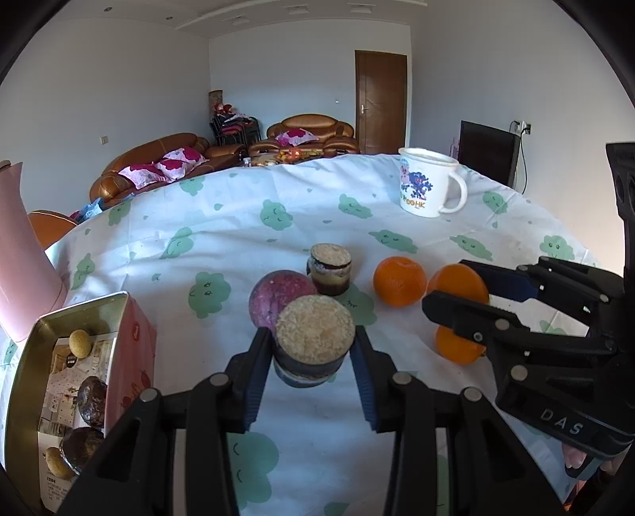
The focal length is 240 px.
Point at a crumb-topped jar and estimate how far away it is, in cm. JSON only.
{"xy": [329, 260], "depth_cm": 20.0}
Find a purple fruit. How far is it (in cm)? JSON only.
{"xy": [278, 287], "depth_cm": 15.8}
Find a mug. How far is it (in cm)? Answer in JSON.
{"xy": [426, 171], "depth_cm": 29.6}
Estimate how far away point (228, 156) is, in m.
2.816
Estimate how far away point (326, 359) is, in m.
0.098
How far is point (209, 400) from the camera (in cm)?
6.5
